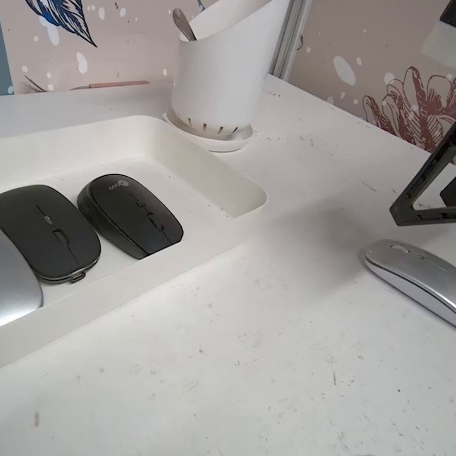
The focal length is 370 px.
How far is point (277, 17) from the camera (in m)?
0.39
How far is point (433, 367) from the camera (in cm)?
27.3
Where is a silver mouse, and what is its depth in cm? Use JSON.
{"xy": [412, 269], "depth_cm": 32.3}
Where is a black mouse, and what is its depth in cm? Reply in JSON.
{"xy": [125, 211], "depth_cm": 30.6}
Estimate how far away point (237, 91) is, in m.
0.43
